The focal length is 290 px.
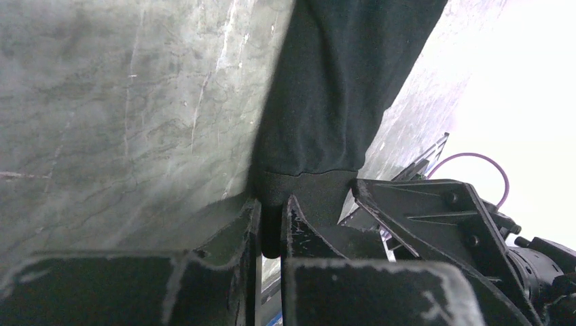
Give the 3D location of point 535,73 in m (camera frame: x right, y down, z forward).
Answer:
(0.480, -0.177, 0.560)

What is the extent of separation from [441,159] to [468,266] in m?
0.625

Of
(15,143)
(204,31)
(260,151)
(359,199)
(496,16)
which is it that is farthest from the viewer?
(496,16)

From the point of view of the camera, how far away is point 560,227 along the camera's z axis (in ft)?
1.949

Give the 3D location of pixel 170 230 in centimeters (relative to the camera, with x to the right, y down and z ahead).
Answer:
(-4.6, 2.6, 11.4)

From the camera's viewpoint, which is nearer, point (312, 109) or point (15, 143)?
point (15, 143)

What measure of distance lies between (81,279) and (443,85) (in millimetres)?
462

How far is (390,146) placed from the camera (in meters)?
0.321

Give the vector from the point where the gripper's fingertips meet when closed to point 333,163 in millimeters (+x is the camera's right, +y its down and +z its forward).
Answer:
(34, -18, 28)

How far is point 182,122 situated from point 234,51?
30 mm

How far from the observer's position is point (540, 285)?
20.2 centimetres

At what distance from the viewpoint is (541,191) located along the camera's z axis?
1.965ft

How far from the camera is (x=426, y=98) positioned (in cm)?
35.8

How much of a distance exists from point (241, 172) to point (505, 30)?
0.687 metres

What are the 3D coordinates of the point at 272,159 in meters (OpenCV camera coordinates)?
(-0.007, -0.002, 0.140)

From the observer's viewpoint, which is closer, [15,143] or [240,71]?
[15,143]

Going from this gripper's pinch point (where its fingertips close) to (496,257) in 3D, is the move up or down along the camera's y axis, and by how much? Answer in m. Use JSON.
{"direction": "down", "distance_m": 0.035}

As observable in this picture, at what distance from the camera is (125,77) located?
7.7 centimetres

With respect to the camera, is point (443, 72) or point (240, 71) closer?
point (240, 71)

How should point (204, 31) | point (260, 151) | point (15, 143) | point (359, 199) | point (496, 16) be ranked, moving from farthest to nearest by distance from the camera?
point (496, 16)
point (359, 199)
point (260, 151)
point (204, 31)
point (15, 143)

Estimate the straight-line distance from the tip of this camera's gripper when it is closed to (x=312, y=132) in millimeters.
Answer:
39

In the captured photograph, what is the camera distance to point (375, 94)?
0.583 feet

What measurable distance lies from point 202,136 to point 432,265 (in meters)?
0.090

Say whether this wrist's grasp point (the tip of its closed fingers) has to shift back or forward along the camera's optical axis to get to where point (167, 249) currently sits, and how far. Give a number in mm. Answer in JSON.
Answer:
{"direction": "back", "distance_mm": 32}

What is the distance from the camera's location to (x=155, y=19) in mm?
77

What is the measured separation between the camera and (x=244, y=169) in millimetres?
135
